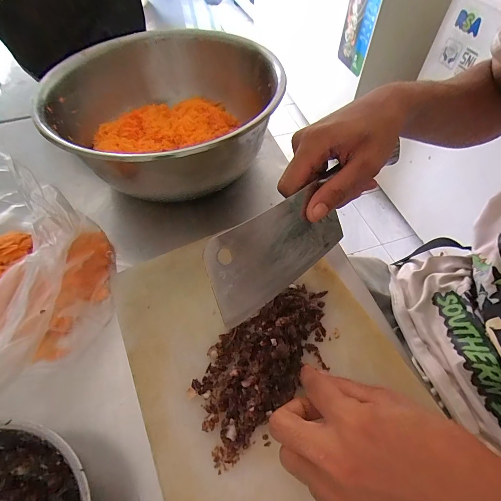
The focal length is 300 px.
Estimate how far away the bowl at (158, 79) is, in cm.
39.8
